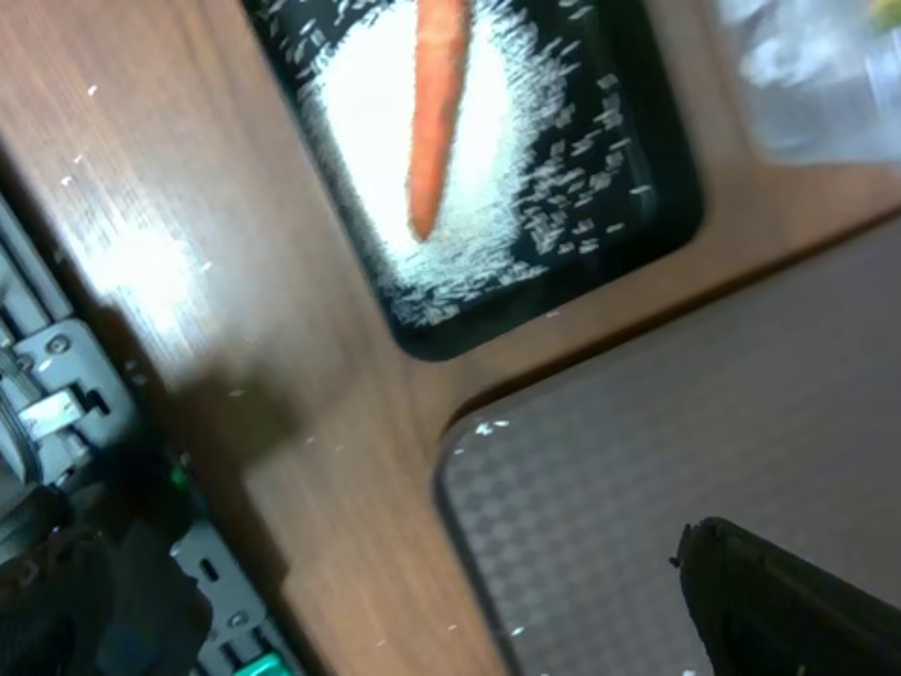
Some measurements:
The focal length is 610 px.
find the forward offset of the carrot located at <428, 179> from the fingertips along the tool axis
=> Approx. 25.4 centimetres.
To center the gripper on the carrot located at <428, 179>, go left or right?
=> The answer is right.
